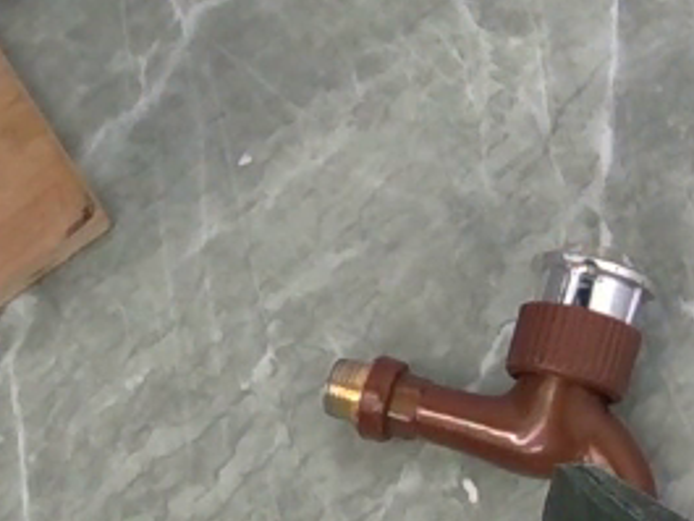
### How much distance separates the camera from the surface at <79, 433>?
The depth is 40.0 cm.

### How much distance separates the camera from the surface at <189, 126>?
The depth is 44.7 cm.

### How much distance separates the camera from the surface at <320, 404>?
The depth is 38.6 cm.

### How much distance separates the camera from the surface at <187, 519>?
The depth is 37.8 cm.

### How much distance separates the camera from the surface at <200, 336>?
The depth is 40.7 cm.

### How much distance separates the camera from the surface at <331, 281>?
The depth is 40.5 cm.

